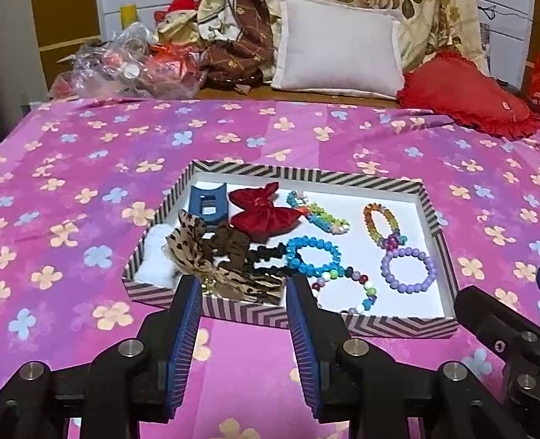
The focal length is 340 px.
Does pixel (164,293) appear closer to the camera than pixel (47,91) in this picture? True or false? True
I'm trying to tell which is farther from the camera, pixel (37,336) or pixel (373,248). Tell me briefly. Given pixel (37,336) and pixel (373,248), the farther one from the lens is pixel (373,248).
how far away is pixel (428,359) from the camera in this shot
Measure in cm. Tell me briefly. Pixel (428,359) appears at a camera distance of 26.8 cm.
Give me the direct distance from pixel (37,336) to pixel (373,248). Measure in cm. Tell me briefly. In the real scene, pixel (37,336) and pixel (373,248) are separated by 38.1 cm, point to point.
